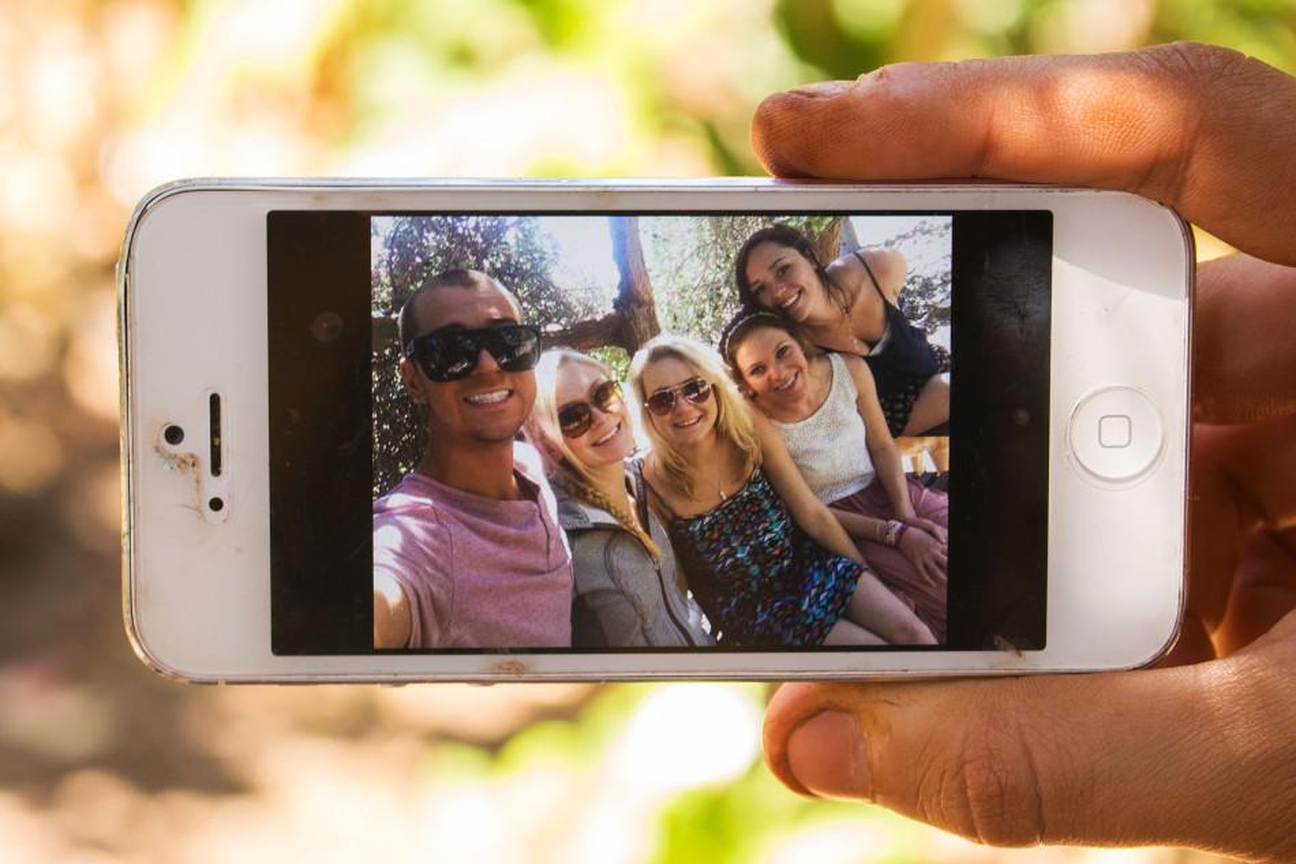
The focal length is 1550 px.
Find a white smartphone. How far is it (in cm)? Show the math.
Location: (463, 507)
Edges: (127, 433), (1183, 425)
Span in the image = √((1183 - 127)² + (433 - 425)²) = 1056 px
True span ≈ 12.3 cm
Distance from the camera = focal length · true span / span in the image = 1550 · 12.3 / 1056 = 18.1 cm
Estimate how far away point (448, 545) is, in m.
0.180
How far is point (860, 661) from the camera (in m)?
0.183
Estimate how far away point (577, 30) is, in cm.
23.5
